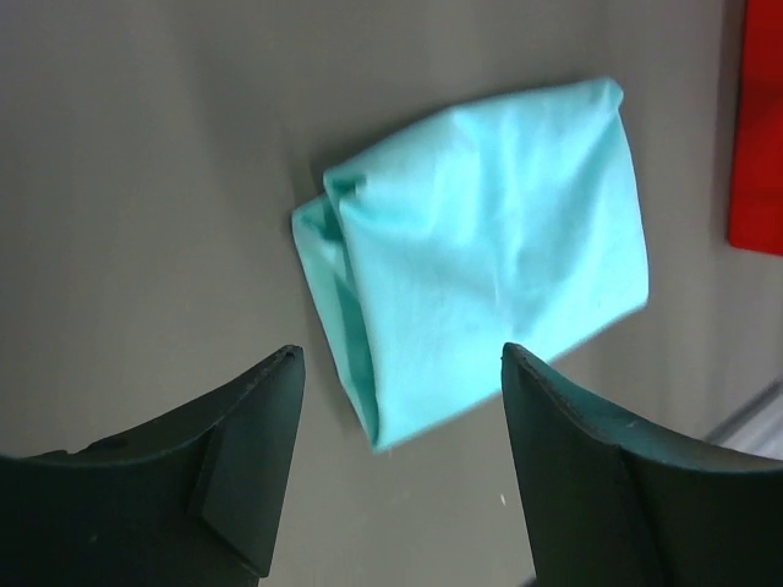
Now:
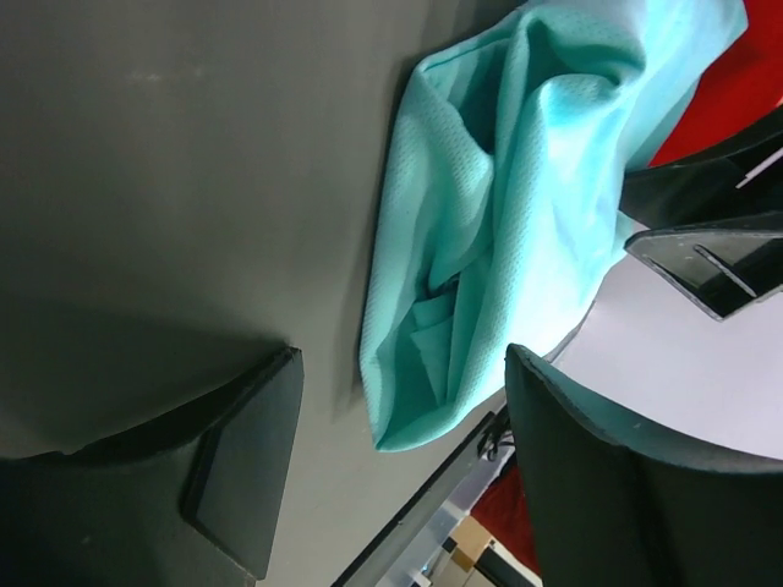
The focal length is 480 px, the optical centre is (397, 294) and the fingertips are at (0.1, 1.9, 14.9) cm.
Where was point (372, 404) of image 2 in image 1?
[359, 415]
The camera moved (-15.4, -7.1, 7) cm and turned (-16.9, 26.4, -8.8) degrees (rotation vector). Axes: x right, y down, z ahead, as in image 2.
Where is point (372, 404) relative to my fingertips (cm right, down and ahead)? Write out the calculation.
Same point in image 1: (359, 415)
Lens distortion: small
Without the rotation = (359, 415) rotated by (16.9, -26.4, 8.8) degrees = (104, 250)
Parallax in x = 104 − 372 = -268 px
Pixels from centre = 104 − 397 = -293 px
Depth = (focal length × move right − pixels from centre × move ahead) / parallax = (480 × (-15.4) − (-293) × 7) / (-268) = (-7392 − (-2051)) / (-268) = -5341 / (-268) = 19.9 cm
Right of the camera = (x − centre x) × depth / focal length = (372 − 397) × 19.9 / 480 = -1.0 cm
Down from the camera = (y − centre y) × depth / focal length = (404 − 294) × 19.9 / 480 = 4.6 cm
Offset = (right, down, depth) − fingertips = (-1.0, 4.6, 19.9) − (0.1, 1.9, 14.9) = (-1.1, 2.7, 5.0) cm
Between the fingers? no
